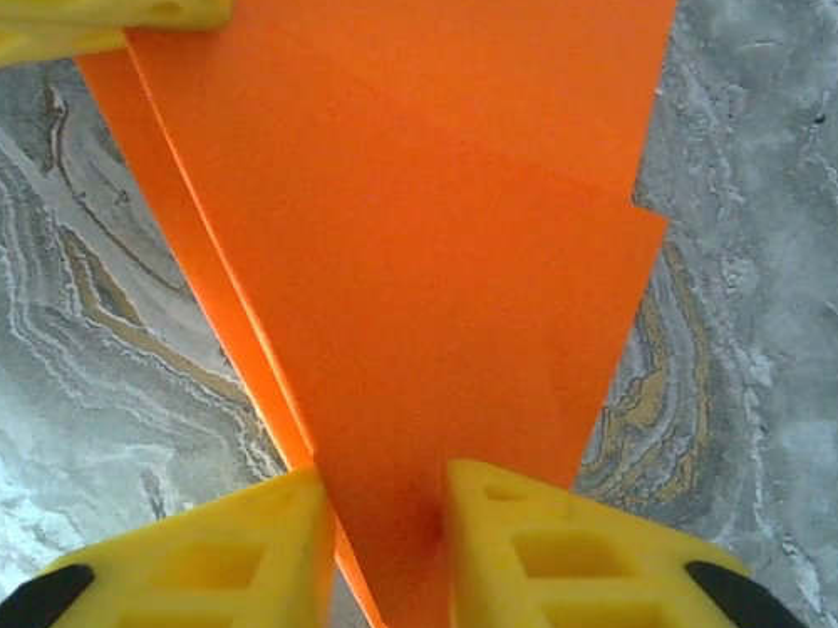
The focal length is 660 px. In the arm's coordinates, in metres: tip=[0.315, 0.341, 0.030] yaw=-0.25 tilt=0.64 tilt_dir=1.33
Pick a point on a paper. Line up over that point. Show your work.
Paper: pixel (431, 181)
Where the gripper would land: (390, 496)
Gap right in the picture: about 0.008 m
Gap up in the picture: about 0.046 m
Picture right, in the arm's axes = (cos(yaw), sin(yaw)) = (cos(-0.25), sin(-0.25)) = (0.969, -0.247)
Picture up, in the arm's axes = (-sin(yaw), cos(yaw)) = (0.247, 0.969)
Move = gap right * picture right + gap up * picture up = 0.008 * (0.969, -0.247) + 0.046 * (0.247, 0.969) = (0.019, 0.043) m
New position = tip + move = (0.315, 0.341) + (0.019, 0.043) = (0.334, 0.384) m
Distance to move = sqrt(0.019^2 + 0.043^2) = 0.047 m
Already lined up (within 0.02 m)? 0.047 >= 0.02, so no
